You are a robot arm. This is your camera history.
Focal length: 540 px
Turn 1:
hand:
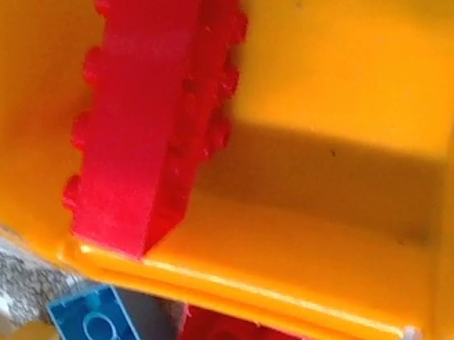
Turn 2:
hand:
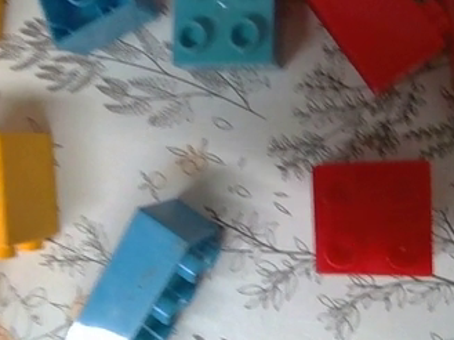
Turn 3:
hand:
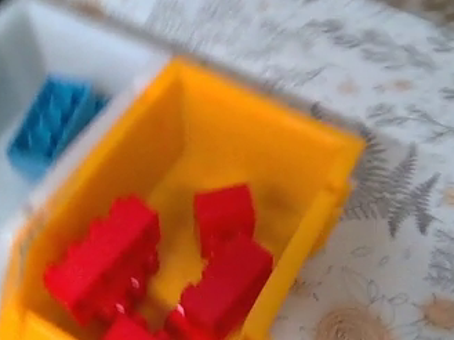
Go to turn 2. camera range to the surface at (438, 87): 16.4 cm
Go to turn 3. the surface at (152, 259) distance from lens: 29.7 cm
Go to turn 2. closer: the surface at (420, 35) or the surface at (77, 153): the surface at (420, 35)
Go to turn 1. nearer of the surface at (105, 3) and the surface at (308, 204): the surface at (105, 3)
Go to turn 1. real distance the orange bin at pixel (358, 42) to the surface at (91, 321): 12.8 cm
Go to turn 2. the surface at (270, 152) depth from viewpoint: 17.8 cm
